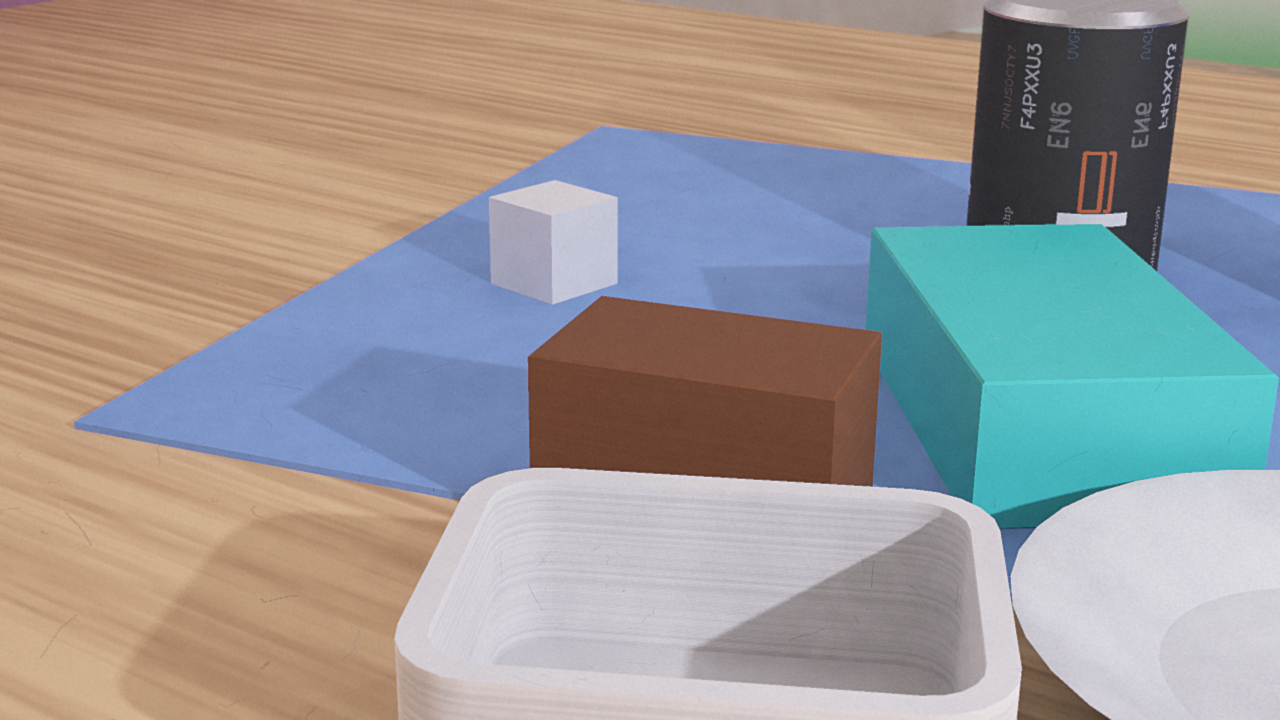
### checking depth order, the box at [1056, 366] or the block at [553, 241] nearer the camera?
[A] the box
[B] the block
A

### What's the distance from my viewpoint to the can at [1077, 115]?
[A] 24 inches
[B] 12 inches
A

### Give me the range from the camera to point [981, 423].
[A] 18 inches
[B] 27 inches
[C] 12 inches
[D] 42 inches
A

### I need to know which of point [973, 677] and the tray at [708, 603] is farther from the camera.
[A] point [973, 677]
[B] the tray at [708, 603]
B

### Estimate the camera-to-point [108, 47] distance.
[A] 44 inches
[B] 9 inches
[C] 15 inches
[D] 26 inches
A

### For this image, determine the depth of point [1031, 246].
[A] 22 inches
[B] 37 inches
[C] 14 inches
A

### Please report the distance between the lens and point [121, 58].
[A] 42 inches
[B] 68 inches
A

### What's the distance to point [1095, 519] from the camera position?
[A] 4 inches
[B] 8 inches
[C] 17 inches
C

